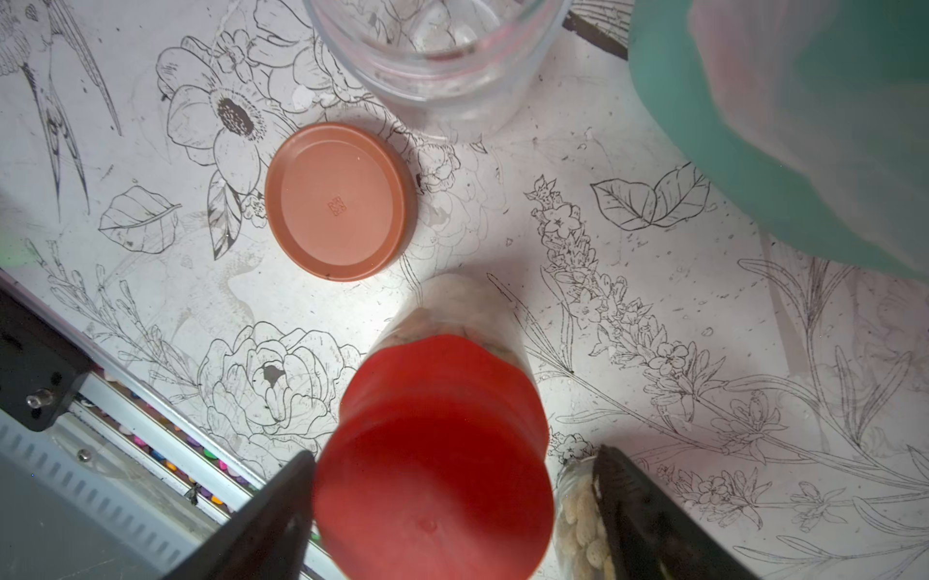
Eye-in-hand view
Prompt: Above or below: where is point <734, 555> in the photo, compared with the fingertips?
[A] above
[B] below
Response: B

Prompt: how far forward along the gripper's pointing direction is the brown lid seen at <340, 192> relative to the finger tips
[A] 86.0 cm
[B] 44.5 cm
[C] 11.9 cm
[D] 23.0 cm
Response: C

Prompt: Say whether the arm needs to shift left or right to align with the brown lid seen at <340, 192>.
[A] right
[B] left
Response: B

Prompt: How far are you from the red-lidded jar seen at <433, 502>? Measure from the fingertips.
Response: 1.7 cm.

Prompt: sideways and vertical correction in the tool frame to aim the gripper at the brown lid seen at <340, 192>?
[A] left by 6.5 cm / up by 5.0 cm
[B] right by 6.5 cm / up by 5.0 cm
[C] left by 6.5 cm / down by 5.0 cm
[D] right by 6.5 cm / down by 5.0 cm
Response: A

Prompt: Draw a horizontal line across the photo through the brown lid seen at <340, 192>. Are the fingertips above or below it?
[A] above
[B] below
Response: B

